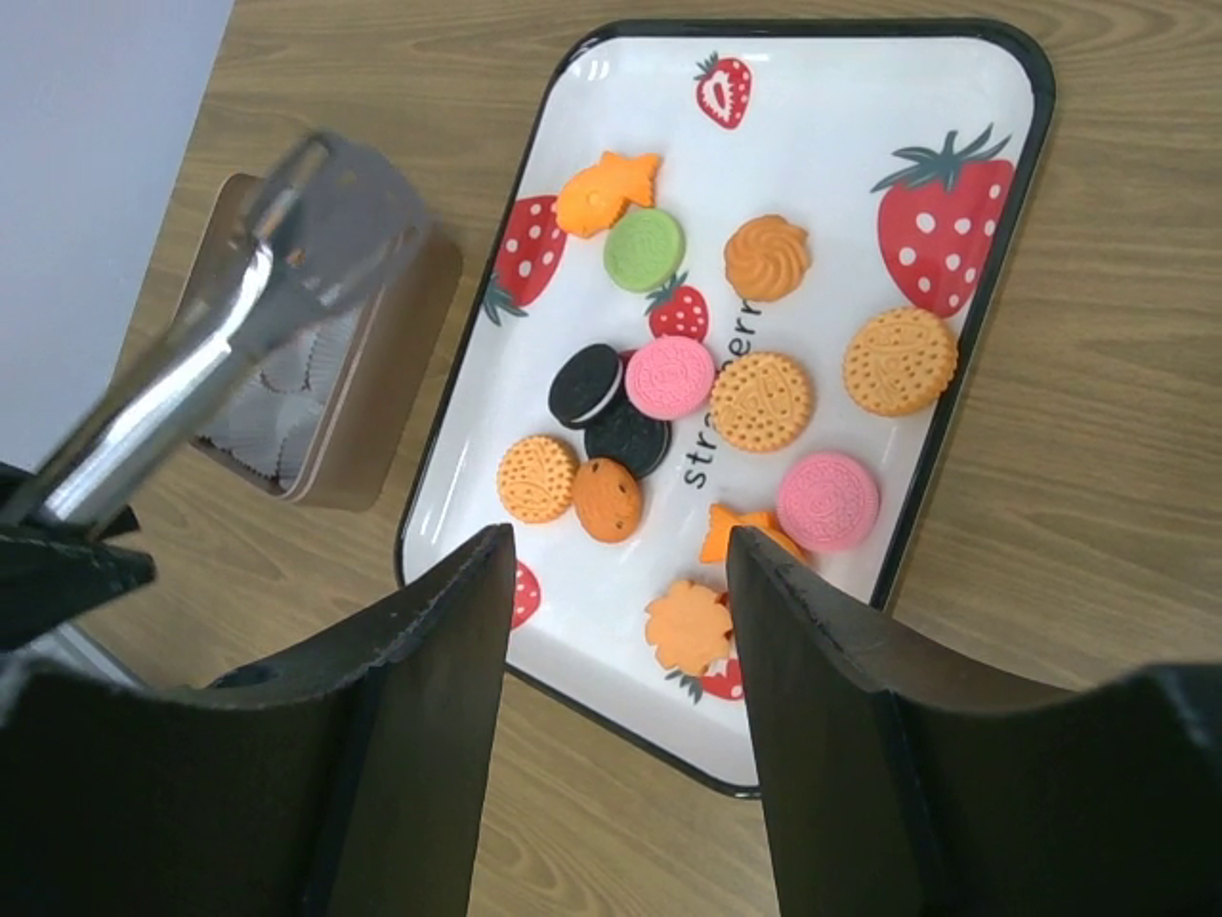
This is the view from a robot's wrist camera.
> Could you tell me the width of one of the cookies? In centimeters, please.
~4.8 cm
> What's the depth of the cookies in this frame? In centimeters, please.
~34.2 cm
> Tell me the distance from the viewpoint to the tray. In centimeters, please.
~35.2 cm
> The box is how far from the camera? In centimeters, please.
~45.5 cm
